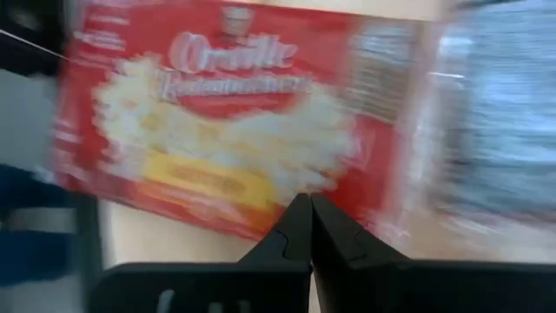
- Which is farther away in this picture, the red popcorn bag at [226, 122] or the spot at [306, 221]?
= red popcorn bag at [226, 122]
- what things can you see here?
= a red popcorn bag, a clear plastic package with something bluish-grey, black gripper fingers, and something dark blue at the left edge
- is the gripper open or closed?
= looks closed, the fingertips are together
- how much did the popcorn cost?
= can't tell from the photo
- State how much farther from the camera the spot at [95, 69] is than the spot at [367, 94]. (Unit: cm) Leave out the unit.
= 2.9
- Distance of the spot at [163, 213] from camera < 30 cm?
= yes
